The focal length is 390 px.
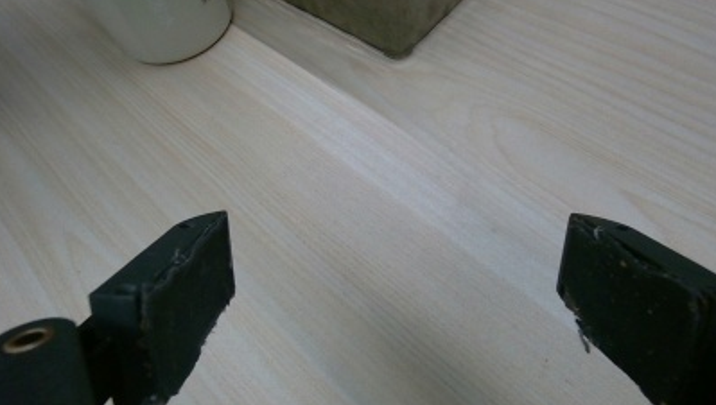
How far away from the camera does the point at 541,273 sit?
167 millimetres

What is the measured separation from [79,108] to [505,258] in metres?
0.27

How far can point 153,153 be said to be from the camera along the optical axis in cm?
22.1

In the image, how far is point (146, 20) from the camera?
22.4 cm

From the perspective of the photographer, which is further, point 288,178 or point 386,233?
point 288,178

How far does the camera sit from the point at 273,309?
0.17m

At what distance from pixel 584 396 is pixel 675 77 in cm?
17.1

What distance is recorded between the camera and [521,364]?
15.2 cm

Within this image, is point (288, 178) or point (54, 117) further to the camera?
point (54, 117)

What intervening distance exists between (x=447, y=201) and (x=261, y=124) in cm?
11.3

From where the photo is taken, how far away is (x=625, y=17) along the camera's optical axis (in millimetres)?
225

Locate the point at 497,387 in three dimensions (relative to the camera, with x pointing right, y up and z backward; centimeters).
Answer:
(5.4, -7.2, -15.0)

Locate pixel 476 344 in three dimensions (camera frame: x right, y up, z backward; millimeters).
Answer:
(48, -58, -157)

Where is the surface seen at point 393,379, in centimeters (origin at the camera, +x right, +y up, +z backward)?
(1.4, -7.1, -15.5)

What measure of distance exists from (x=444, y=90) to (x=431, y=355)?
139 mm

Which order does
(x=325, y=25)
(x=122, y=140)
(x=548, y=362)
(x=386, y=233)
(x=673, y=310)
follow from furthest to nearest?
1. (x=325, y=25)
2. (x=122, y=140)
3. (x=386, y=233)
4. (x=548, y=362)
5. (x=673, y=310)

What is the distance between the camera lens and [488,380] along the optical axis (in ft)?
0.49

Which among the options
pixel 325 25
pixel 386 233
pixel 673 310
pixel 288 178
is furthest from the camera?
pixel 325 25

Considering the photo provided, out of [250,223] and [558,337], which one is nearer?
[558,337]

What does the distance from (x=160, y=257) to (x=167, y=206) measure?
0.485 feet

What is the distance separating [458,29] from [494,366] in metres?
0.19

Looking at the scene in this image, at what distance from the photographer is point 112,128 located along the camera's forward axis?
234 mm

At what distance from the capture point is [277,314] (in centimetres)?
17.3
